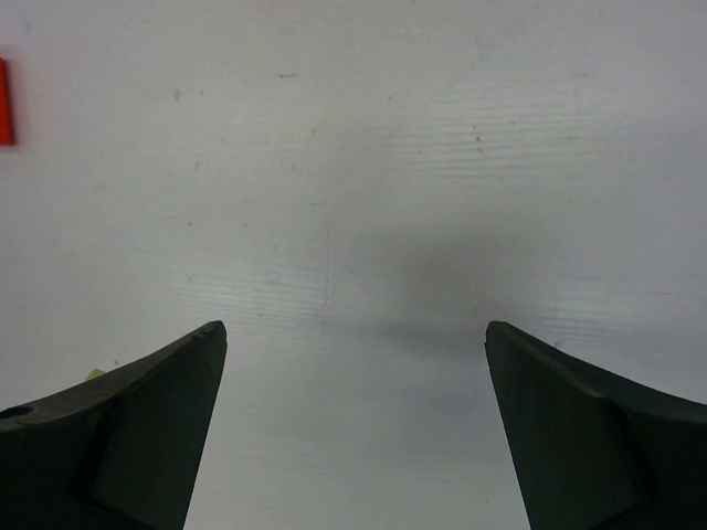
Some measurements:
Along the camera's viewing axis, point 538,112 is 18.3cm out.
Point 520,281 has a depth from the camera of 19.4cm.
In this photo, of point 536,284 and point 105,336, the more distant one is point 105,336.
distance from point 640,82 to point 538,112 is roughly 3.9cm
The distance between the lens and point 654,326 is 18.2cm.
